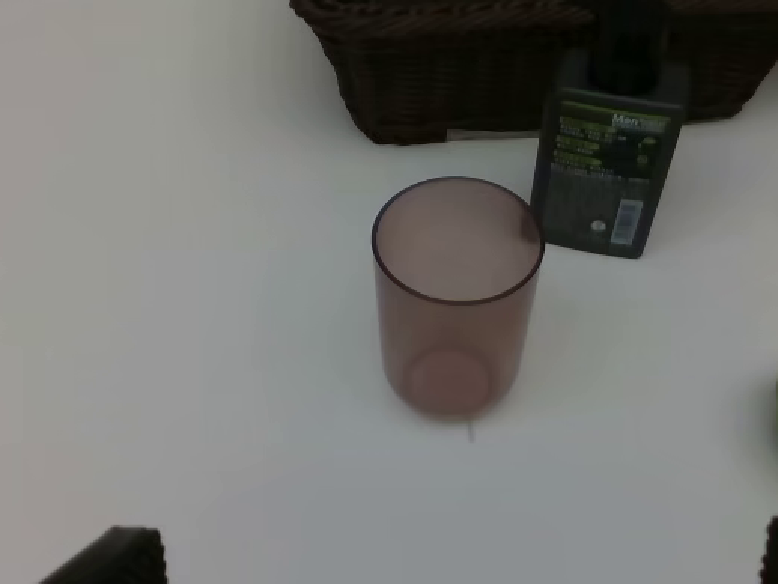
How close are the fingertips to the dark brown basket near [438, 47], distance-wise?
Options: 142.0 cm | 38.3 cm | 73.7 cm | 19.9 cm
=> 38.3 cm
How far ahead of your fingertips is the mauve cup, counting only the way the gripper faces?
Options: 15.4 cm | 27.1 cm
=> 27.1 cm
